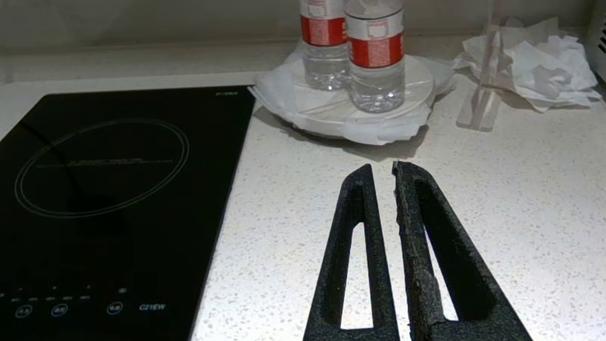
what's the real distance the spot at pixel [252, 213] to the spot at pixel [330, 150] 0.126 m
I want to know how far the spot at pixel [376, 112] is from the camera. 0.558 m
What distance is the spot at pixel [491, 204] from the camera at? 0.456 m
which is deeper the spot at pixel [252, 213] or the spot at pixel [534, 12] The spot at pixel [534, 12]
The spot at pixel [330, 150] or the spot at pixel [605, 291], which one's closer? The spot at pixel [605, 291]
